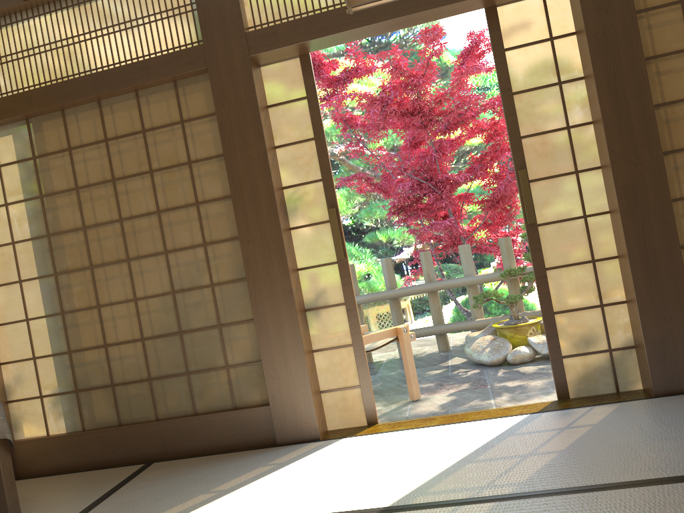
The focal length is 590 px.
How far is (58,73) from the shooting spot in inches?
146

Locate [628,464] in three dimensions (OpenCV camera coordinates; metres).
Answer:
(1.11, 0.80, 2.29)

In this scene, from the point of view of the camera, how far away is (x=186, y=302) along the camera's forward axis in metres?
3.59

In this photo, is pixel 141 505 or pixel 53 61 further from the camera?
pixel 53 61

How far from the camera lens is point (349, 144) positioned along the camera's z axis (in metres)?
7.01

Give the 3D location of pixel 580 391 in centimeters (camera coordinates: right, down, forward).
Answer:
(133, 75, 330)

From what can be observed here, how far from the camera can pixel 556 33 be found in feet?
10.7

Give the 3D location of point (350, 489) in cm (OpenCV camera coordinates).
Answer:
(4, 100, 255)

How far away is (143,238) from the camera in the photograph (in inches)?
143

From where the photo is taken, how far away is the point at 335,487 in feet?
8.56

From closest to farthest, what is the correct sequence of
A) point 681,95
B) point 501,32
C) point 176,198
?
point 681,95, point 501,32, point 176,198

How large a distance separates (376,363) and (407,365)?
5.79 ft

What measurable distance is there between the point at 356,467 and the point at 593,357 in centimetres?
148

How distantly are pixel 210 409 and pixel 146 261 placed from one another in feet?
3.23

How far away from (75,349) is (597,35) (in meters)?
3.52

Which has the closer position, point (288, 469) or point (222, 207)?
point (288, 469)

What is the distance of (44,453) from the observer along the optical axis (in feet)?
12.3

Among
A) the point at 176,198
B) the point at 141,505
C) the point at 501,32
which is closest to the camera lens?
the point at 141,505

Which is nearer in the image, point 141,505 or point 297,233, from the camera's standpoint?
point 141,505

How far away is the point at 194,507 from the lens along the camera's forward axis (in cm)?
268

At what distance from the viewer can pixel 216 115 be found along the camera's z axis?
352 cm

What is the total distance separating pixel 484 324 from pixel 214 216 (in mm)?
3252

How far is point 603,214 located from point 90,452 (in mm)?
3357
